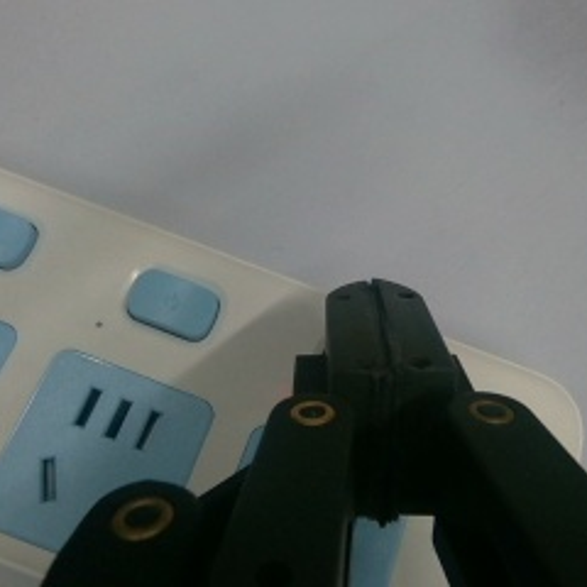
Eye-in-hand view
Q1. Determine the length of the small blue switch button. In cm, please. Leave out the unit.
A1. 1.9

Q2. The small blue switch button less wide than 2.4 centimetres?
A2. Yes.

